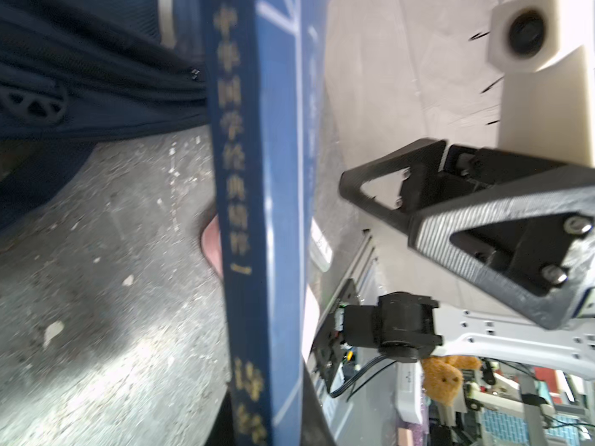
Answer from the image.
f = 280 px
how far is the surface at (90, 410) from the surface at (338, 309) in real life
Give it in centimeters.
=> Around 38.1 centimeters.
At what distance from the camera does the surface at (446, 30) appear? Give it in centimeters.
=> Around 57.3 centimeters.
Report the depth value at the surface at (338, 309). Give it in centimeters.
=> Around 49.7 centimeters.
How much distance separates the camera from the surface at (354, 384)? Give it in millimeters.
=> Around 508 millimeters.
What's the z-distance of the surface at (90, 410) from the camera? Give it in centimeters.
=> Around 17.2 centimeters.
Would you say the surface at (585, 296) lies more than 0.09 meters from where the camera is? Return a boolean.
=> True
